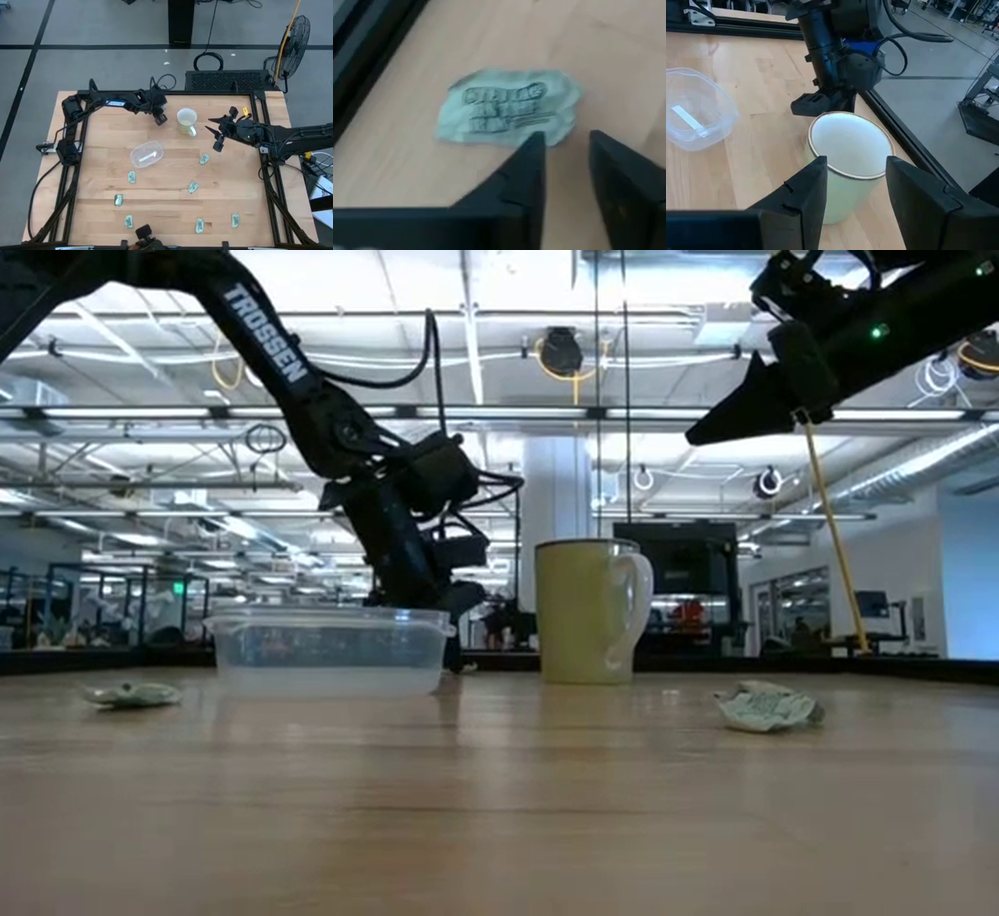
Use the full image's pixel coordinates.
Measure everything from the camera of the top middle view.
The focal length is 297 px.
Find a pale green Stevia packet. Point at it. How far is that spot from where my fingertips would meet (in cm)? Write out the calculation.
Where the fingertips would meet: pixel (565, 140), depth ≈ 11.0 cm
Pale green Stevia packet: pixel (508, 103), depth ≈ 11.4 cm
Ahead = object depth - fingertip depth = 11.4 - 11.0 = 0.4 cm
Right of the fingertips ≈ -2.1 cm
Down from the fingertips ≈ -1.3 cm
Distance = √(ahead² + right² + down²) = √(0.4² + (-2.1)² + (-1.3)²) = 2.5 cm
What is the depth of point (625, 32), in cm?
11.4
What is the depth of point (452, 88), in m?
0.12
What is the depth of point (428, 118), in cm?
11.8
